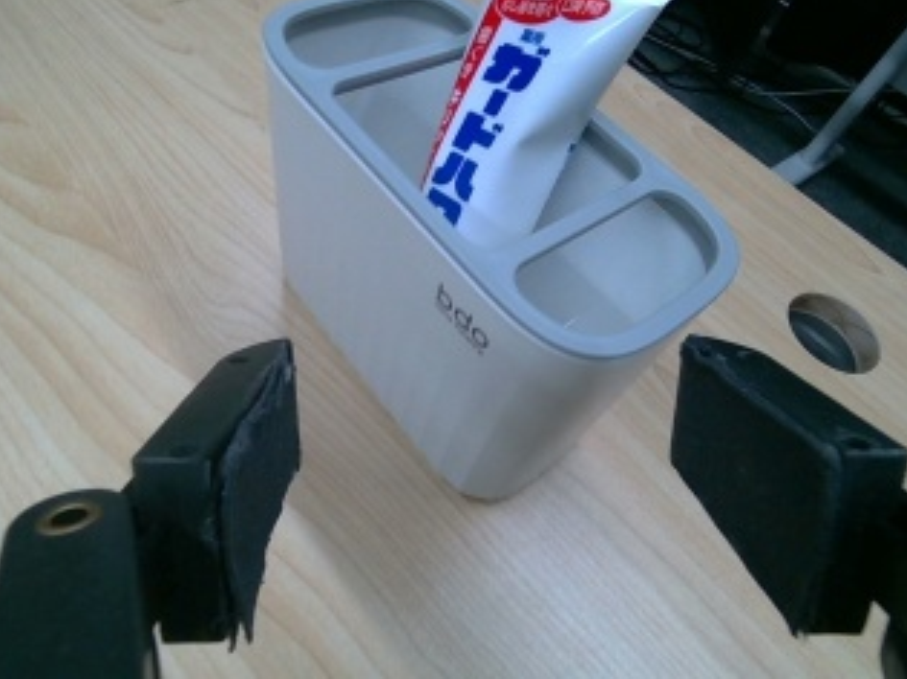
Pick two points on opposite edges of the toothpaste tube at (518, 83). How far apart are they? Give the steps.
Real size ≈ 3.9 cm
Opposite edges: (466, 53), (585, 123)
Size in pixels = √((585 - 466)² + (123 - 53)²) = 138 px
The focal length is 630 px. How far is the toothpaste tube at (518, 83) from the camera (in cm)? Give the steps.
Depth = focal length × real size / size in pixels = 630 × 3.9 / 138 = 17.8 cm
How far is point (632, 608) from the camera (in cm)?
22.5
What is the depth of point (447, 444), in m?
0.21
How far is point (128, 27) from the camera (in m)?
0.35
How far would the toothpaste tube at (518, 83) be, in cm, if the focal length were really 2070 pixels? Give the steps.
Depth = focal length × real size / size in pixels = 2070 × 3.9 / 138 = 58.5 cm
